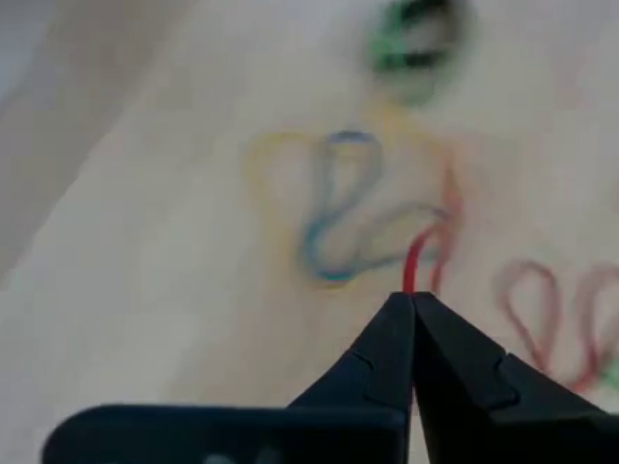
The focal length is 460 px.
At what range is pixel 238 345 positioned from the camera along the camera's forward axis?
23.6 centimetres

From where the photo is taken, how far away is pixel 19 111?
0.239 meters

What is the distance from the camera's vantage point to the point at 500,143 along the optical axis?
0.237 metres

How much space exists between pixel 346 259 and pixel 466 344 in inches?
6.39

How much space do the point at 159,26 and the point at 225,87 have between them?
45 millimetres

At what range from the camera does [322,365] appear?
23.6cm

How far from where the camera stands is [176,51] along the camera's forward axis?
239mm

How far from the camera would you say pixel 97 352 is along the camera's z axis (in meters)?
0.237

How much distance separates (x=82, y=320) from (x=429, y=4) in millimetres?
240

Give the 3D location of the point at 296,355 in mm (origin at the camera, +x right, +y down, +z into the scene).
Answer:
(-6, 63, 236)

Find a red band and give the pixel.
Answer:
[424,258]

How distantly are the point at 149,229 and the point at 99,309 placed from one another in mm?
46

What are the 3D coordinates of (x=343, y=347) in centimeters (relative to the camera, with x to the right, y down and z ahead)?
(1.8, 6.0, 23.6)

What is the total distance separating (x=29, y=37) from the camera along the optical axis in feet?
0.787

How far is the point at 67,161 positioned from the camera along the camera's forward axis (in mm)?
239
